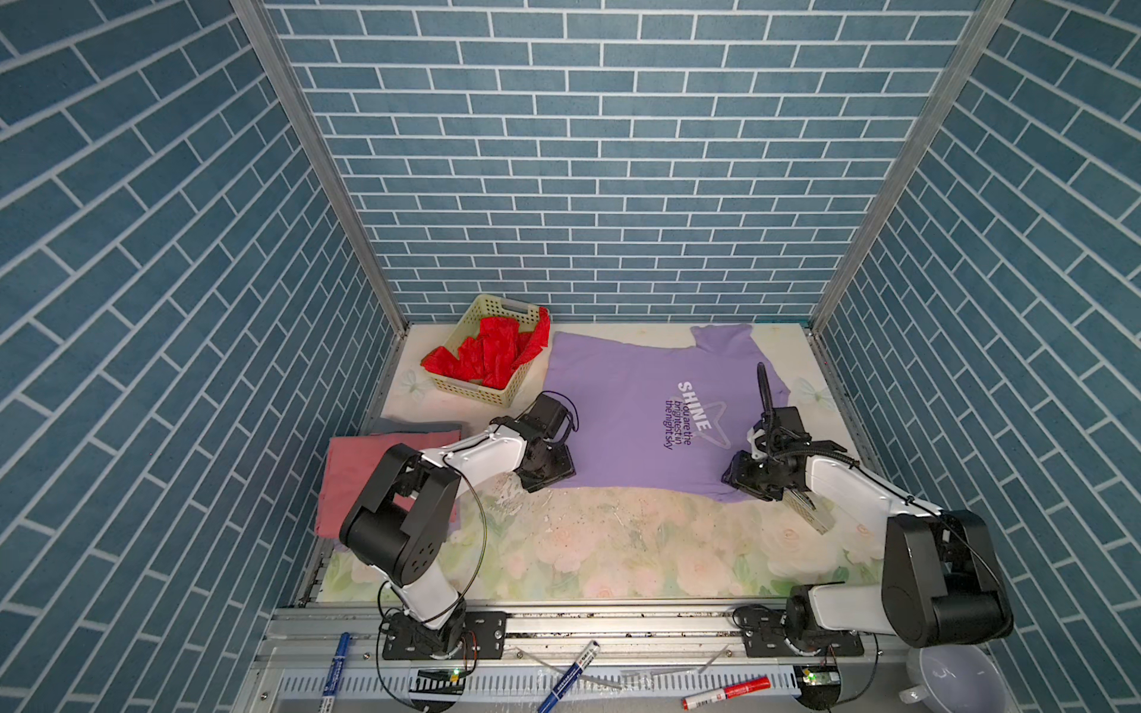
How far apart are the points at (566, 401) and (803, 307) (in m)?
0.813
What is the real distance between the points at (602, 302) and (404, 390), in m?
0.569
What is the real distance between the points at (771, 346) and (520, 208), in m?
0.776
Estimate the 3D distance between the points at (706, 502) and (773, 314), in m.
0.627
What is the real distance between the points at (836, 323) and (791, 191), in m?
0.423
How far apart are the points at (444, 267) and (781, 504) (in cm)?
97.4
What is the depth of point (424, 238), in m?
1.066
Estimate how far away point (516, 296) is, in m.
1.205
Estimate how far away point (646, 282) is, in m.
1.172
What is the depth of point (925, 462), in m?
0.878
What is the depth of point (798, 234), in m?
1.062
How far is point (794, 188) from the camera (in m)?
0.974
